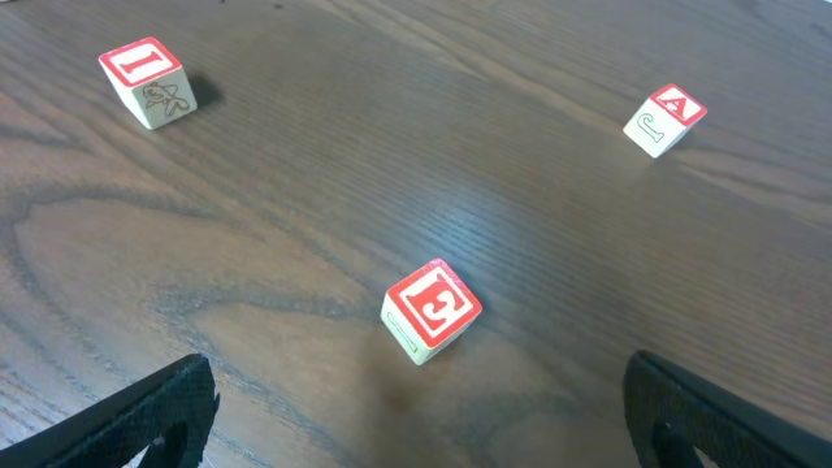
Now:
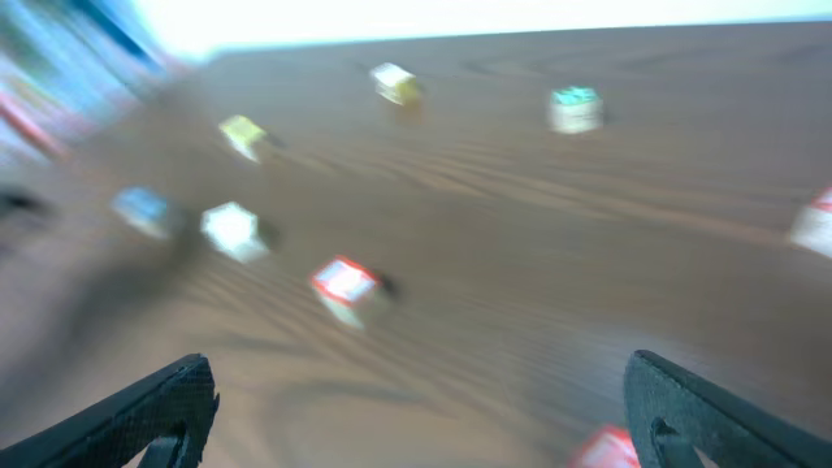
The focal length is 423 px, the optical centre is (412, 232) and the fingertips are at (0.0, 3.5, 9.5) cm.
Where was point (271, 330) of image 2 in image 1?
[29, 116]
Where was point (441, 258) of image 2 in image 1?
[281, 73]
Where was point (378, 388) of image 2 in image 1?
[168, 199]
